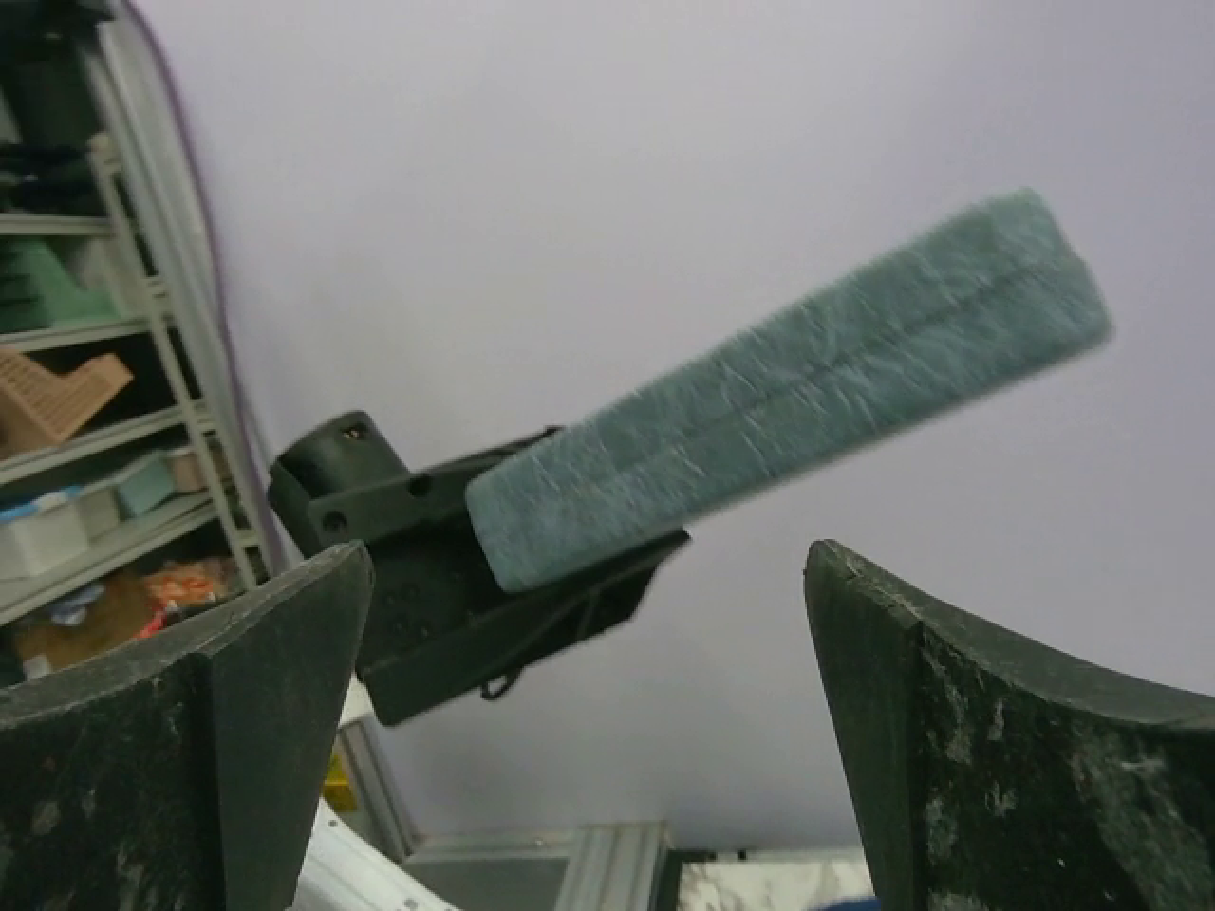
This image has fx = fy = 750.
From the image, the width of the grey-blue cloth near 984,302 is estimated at 3 centimetres.
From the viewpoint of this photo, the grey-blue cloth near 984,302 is 14 centimetres away.
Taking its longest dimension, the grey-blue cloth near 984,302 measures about 15 centimetres.
